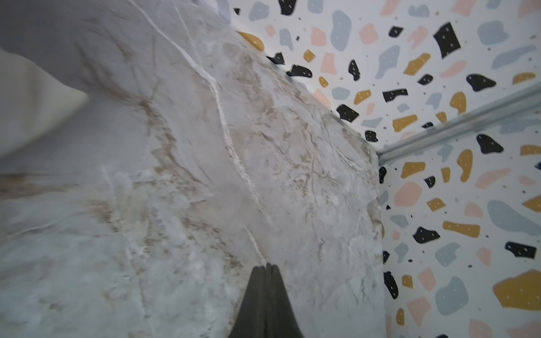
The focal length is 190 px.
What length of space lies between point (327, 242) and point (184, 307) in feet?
0.706

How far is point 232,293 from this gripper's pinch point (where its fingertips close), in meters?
0.143

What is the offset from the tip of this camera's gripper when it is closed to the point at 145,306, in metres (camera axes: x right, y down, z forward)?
(-0.108, 0.064, 0.073)

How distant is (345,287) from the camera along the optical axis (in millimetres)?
295

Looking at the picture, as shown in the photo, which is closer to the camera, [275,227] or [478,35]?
[275,227]

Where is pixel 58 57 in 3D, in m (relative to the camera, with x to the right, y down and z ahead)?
(-0.207, -0.102, 0.188)

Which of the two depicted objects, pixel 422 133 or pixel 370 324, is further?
pixel 422 133

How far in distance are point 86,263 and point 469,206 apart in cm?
55.1

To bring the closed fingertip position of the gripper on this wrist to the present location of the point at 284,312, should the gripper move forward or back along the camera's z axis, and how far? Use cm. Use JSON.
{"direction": "back", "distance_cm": 3.1}

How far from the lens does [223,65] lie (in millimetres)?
297

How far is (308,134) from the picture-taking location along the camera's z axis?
35.7cm

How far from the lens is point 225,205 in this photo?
0.766 feet

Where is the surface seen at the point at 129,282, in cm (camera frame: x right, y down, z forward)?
(-12.1, 9.4, 16.7)

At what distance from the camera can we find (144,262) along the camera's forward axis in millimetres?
177

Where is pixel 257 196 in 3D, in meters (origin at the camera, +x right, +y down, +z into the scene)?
(-0.012, 0.036, 0.261)

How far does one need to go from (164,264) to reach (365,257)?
0.322 metres

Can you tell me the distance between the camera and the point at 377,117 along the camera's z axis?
0.434 m

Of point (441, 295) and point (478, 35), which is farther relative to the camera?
point (441, 295)

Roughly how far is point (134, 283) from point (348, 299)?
0.287 meters

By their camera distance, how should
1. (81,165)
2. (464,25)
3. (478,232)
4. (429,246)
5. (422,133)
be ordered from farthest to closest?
(422,133) > (429,246) > (478,232) > (464,25) > (81,165)

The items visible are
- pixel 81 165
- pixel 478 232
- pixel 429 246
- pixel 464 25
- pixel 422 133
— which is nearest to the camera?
pixel 81 165

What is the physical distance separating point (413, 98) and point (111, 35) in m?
0.502

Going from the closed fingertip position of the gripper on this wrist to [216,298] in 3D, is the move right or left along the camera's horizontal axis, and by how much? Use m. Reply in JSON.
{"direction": "left", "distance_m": 0.053}

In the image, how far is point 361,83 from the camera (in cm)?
38.2

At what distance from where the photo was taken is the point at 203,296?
7.60 inches

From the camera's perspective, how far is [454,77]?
335 mm

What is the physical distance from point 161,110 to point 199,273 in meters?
0.178
